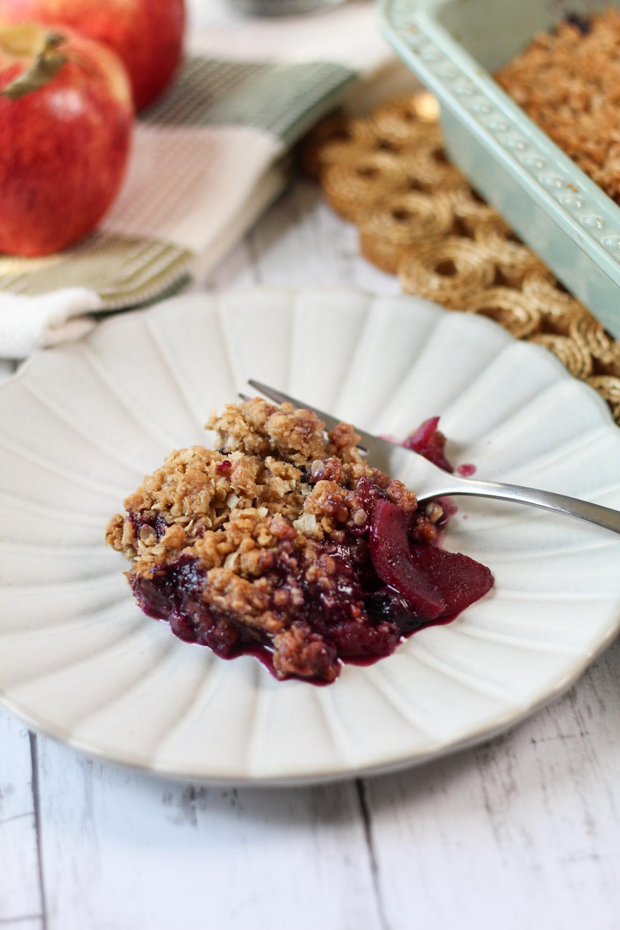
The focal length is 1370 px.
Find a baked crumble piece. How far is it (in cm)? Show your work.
Pixel: (290, 543)
Opposite edges: (111, 518), (491, 579)
Apparent size = √((491 - 111)² + (579 - 518)²) = 385 px
True size ≈ 12.3 cm
Depth = focal length · true size / apparent size = 1370 · 12.3 / 385 = 43.8 cm
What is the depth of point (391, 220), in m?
0.62
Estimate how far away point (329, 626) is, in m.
0.42
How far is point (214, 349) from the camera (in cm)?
54.3
